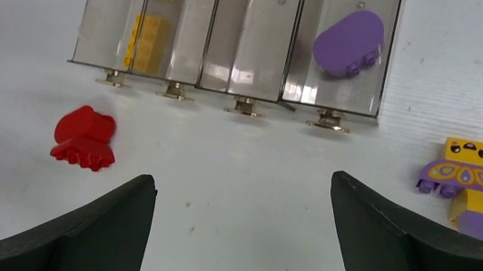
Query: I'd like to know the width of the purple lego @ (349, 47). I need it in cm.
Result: 6.1 cm
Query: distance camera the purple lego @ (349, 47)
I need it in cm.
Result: 30.6 cm
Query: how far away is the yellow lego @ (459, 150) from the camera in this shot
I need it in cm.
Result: 27.2 cm
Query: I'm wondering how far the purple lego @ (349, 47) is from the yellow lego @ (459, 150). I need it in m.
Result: 0.120 m
